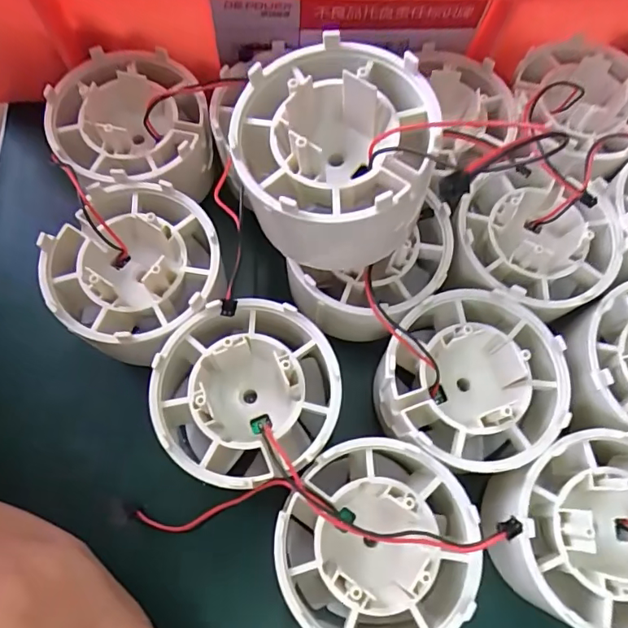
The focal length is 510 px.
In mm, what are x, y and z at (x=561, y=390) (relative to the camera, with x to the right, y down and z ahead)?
(71, 22, 146)

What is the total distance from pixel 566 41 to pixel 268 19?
0.351ft

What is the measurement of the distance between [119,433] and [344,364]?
8.0 cm

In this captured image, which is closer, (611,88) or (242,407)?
(242,407)

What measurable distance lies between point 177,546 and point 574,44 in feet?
0.73

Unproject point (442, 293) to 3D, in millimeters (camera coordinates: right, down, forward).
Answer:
(38, -6, 150)

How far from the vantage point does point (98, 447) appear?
6.58 inches

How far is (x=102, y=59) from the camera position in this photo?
17.5 cm

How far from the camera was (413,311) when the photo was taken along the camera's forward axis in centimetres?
14.9

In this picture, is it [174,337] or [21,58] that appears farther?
[21,58]

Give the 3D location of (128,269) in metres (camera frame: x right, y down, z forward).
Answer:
(-0.060, -0.014, 0.164)

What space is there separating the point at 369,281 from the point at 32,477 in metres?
0.12

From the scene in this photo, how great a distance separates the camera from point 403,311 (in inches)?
5.88

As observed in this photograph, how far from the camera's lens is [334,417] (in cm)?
14.0

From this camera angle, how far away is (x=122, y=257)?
16.4 cm

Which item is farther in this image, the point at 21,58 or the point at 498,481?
the point at 21,58

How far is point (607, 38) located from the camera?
18.6 centimetres

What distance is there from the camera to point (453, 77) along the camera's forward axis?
0.565 ft

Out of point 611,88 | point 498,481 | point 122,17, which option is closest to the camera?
point 498,481

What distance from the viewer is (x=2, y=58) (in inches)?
6.97

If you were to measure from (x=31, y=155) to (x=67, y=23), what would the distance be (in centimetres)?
5.9

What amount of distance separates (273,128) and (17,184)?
13.7 centimetres

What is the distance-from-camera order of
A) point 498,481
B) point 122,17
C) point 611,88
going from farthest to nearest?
1. point 611,88
2. point 122,17
3. point 498,481
